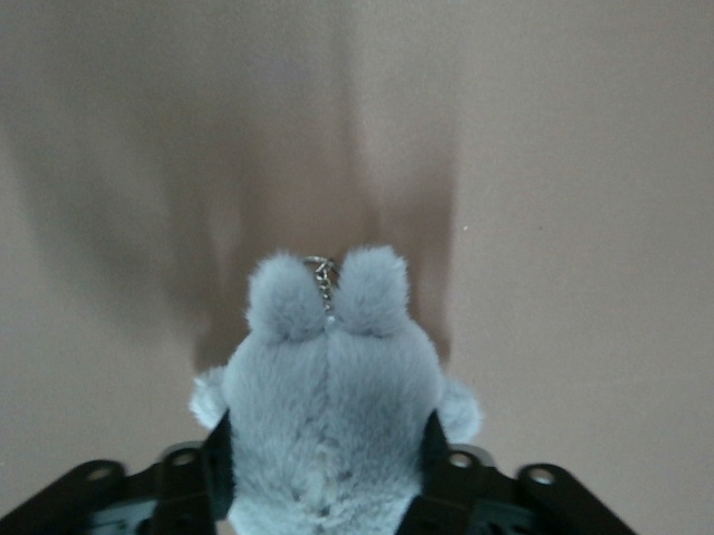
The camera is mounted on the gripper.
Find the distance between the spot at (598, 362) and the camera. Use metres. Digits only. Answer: 0.183
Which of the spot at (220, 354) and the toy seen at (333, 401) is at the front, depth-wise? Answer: toy seen at (333, 401)
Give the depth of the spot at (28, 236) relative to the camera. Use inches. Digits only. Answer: 5.6
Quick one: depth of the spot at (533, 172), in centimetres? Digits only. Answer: 15.0
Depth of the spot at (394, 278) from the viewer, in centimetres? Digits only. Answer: 13.1
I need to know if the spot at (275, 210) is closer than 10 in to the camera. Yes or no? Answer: Yes.
